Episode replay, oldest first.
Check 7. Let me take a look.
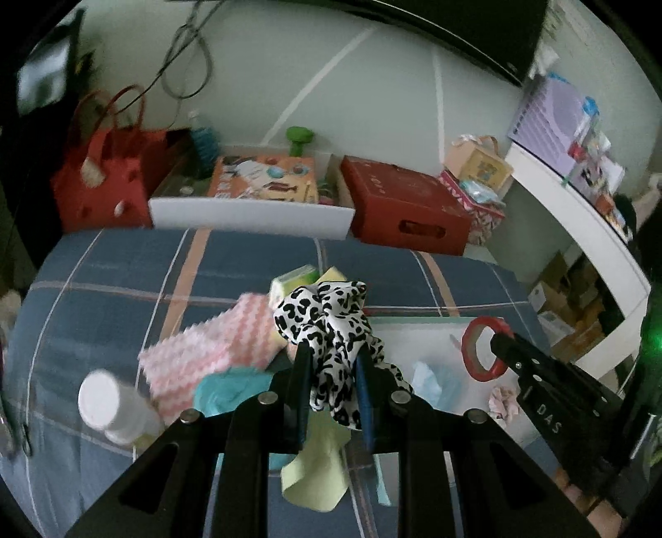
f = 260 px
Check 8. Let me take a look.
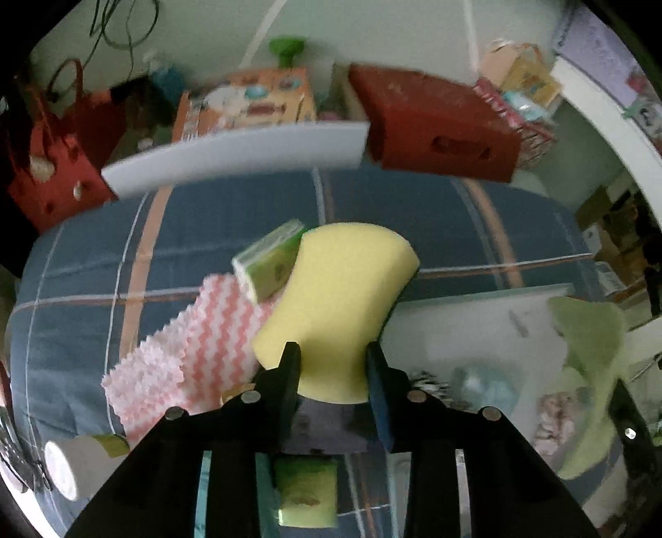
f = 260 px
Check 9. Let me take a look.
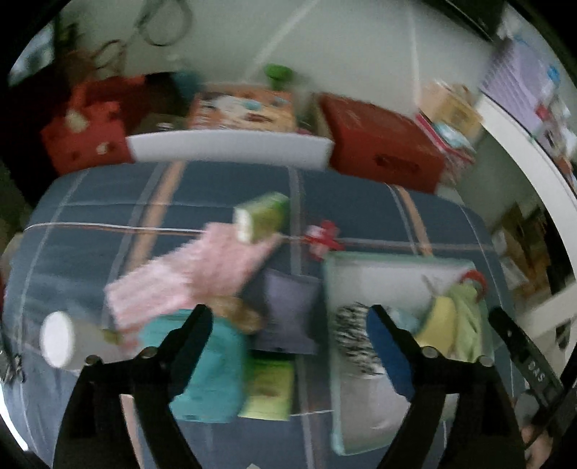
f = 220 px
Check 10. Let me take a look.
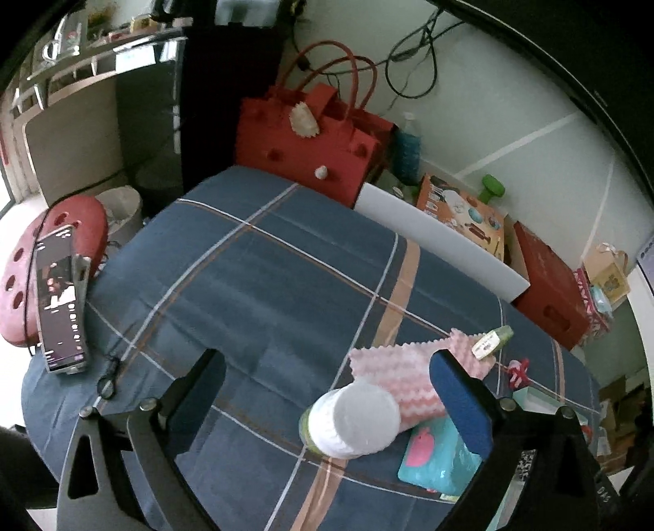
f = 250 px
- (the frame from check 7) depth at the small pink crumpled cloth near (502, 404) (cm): 27
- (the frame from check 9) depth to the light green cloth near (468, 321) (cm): 21
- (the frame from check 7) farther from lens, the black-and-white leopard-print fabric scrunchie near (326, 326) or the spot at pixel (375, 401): black-and-white leopard-print fabric scrunchie near (326, 326)
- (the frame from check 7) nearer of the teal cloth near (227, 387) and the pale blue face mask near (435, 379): teal cloth
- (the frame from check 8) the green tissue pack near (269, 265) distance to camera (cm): 19
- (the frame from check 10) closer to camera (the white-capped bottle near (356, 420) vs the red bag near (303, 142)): white-capped bottle
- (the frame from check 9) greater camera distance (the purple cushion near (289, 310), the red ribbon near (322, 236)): red ribbon
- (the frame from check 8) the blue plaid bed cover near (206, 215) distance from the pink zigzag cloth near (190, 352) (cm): 15
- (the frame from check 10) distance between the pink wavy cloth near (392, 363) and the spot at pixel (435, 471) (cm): 13
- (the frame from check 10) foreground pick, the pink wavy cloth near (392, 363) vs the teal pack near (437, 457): teal pack
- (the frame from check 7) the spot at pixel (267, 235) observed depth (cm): 43
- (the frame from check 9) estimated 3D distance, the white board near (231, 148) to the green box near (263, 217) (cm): 20
